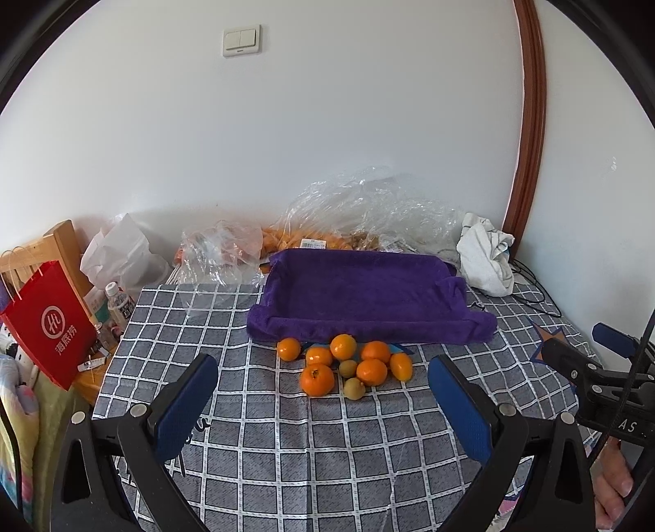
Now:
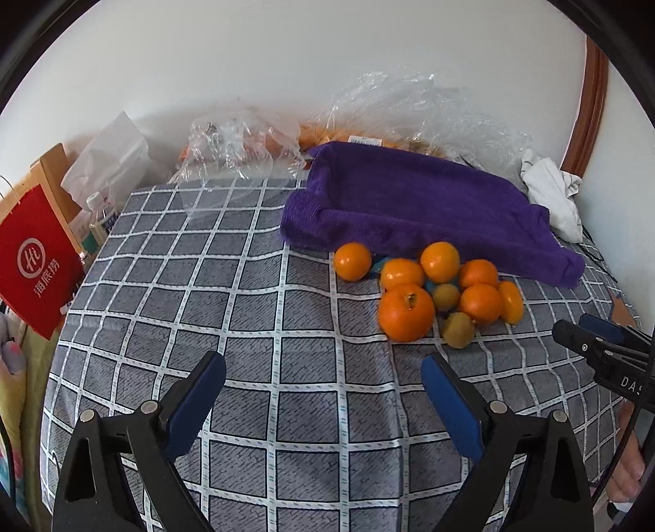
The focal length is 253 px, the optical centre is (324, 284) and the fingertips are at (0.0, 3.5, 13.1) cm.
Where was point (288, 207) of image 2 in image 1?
[249, 316]
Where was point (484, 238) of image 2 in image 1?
[385, 323]
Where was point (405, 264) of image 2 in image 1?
[319, 350]
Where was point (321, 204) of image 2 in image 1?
[269, 314]
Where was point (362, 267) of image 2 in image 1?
[294, 353]
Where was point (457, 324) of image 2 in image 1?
[350, 385]
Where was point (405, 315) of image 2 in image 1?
[311, 382]
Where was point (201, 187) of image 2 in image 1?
[194, 291]
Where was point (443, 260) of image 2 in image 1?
[343, 346]
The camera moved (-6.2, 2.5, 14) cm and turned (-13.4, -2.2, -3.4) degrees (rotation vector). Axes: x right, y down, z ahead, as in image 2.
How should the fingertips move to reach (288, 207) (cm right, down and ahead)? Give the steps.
Same point in image 1: (249, 316)
Lens distortion: too large to triangulate
Depth by eye ≈ 21.6 cm
Right of the camera ≈ -3.2 cm
Down from the camera ≈ -6.9 cm
Offset = (right, down, depth) − fingertips = (-3.2, -6.9, 21.6) − (0.0, 3.5, 13.1) = (-3.2, -10.4, 8.5) cm
Is that point where the fingertips would close? no
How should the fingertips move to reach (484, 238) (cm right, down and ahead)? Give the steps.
Same point in image 1: (385, 323)
Lens distortion: too large to triangulate
Depth by eye ≈ 21.1 cm
Right of the camera ≈ 15.9 cm
Down from the camera ≈ -4.6 cm
Offset = (right, down, depth) − fingertips = (15.9, -4.6, 21.1) − (0.0, 3.5, 13.1) = (15.9, -8.1, 8.0) cm
Is that point where the fingertips would close? no
